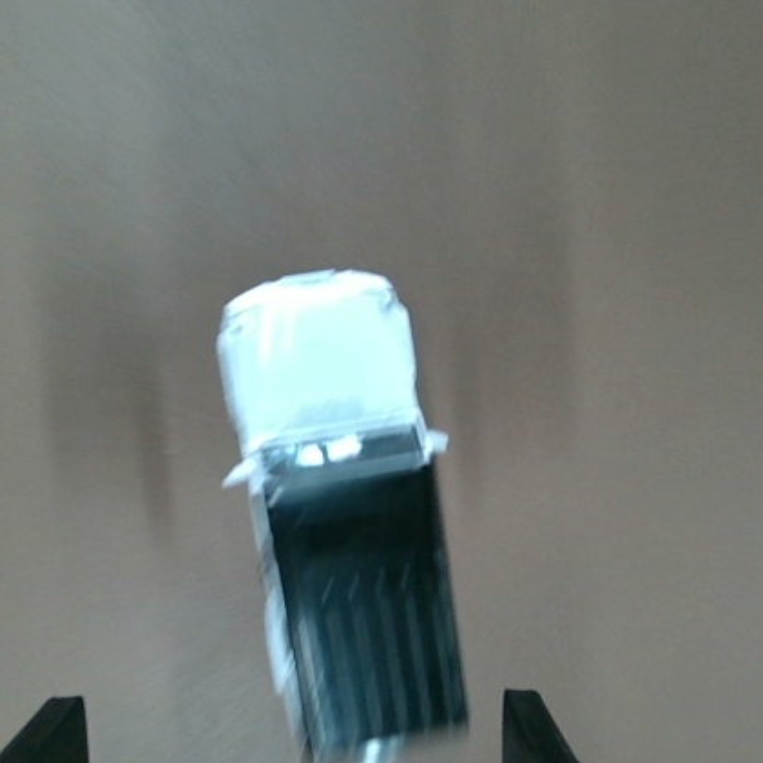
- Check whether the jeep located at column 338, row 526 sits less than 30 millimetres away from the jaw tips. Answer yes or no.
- No
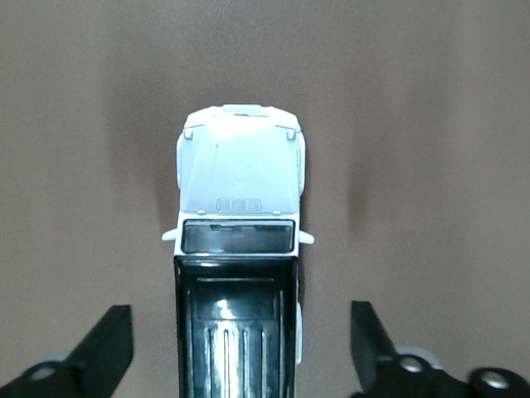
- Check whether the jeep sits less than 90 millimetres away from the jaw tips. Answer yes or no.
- Yes
